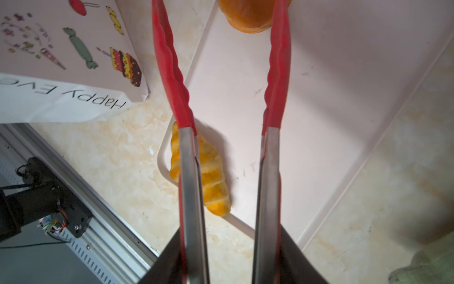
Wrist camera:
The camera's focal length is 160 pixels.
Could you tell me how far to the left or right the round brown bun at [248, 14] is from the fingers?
Best guess: 23 mm right.
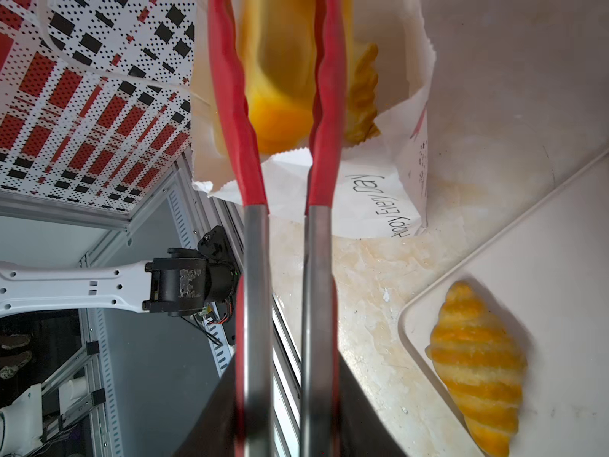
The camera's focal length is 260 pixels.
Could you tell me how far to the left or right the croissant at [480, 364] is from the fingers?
Best guess: 184 mm right.
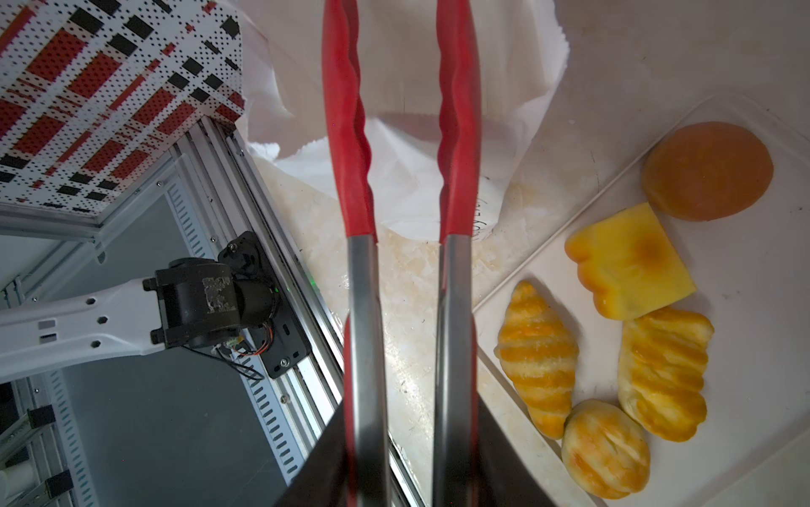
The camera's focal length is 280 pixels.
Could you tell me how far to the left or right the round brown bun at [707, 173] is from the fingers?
Best guess: 282 mm right.
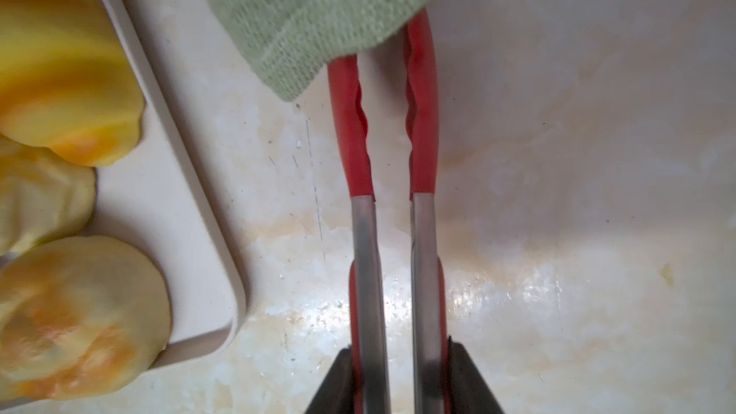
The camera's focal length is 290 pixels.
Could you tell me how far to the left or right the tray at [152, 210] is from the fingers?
Best guess: 144 mm left.
